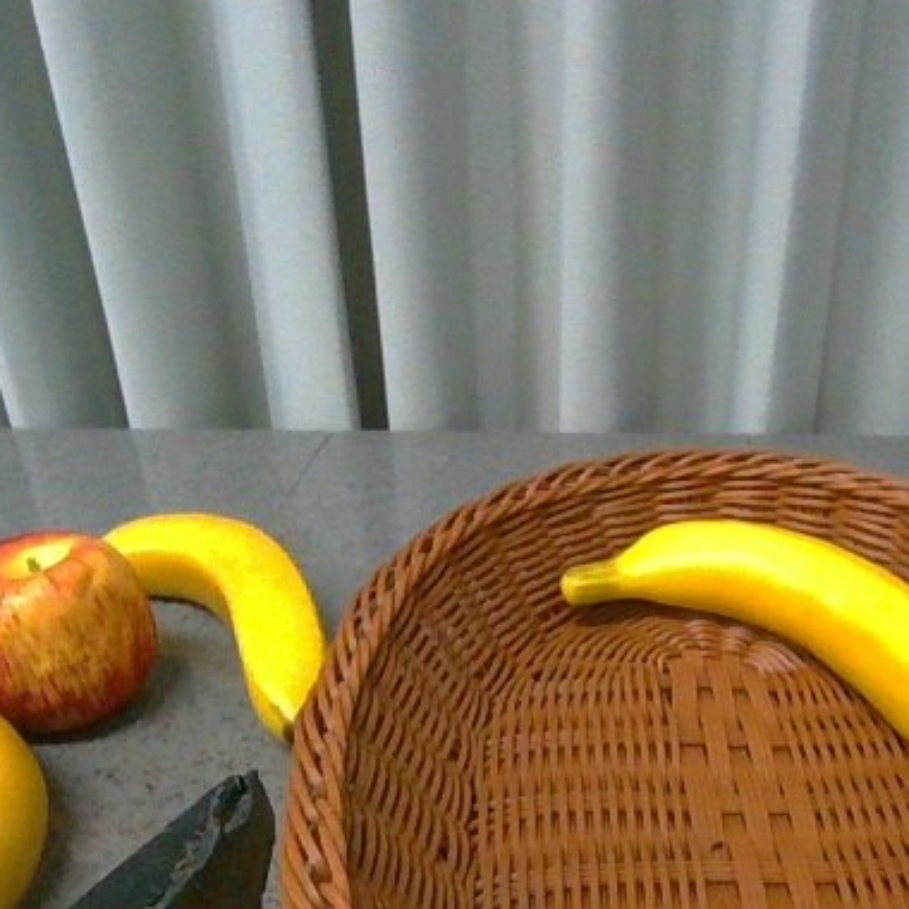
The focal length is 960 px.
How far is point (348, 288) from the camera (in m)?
0.60
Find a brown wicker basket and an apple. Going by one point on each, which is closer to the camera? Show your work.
Brown wicker basket: pixel (625, 879), depth ≈ 27.9 cm
Apple: pixel (39, 613), depth ≈ 32.8 cm
Compare the depths: 27.9 < 32.8
Answer: brown wicker basket
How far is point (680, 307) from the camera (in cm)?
62.1
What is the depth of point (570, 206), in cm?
56.3
